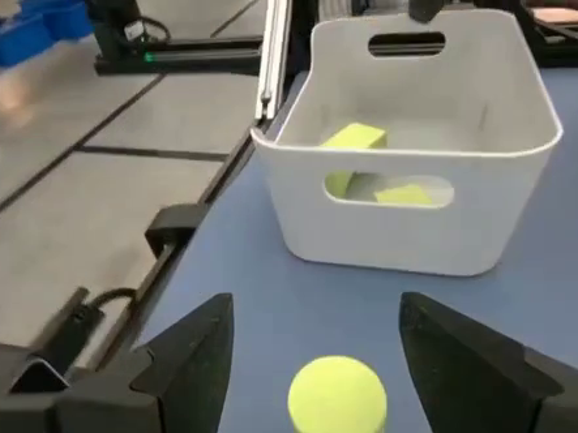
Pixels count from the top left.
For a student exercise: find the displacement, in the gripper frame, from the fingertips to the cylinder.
0.8 cm to the right, 3.5 cm down, 0.6 cm forward
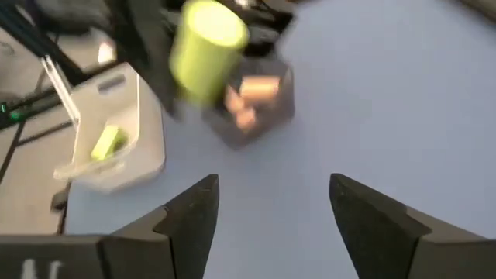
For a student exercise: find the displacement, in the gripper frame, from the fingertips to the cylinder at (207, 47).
3.2 cm to the left, 5.5 cm up, 4.2 cm forward
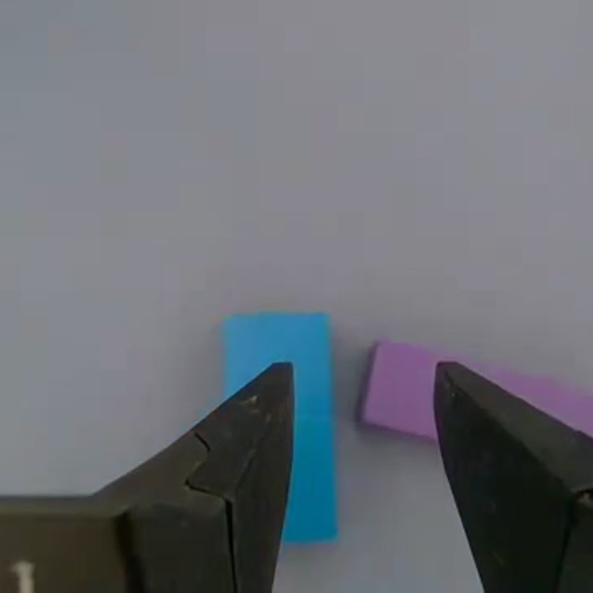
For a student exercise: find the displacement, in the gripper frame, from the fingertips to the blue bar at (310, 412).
1.2 cm to the left, 1.9 cm down, 2.3 cm forward
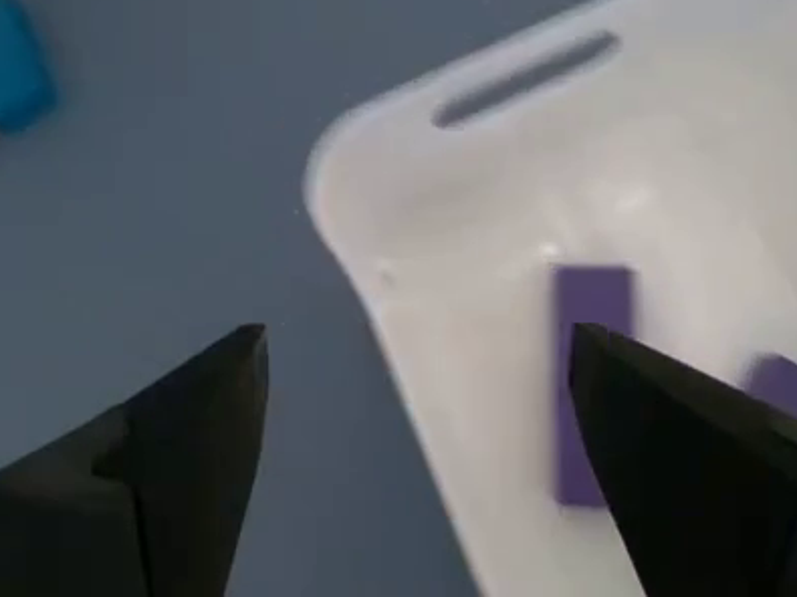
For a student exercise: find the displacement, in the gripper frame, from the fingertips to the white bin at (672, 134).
10.2 cm to the right, 0.9 cm up, 13.2 cm forward
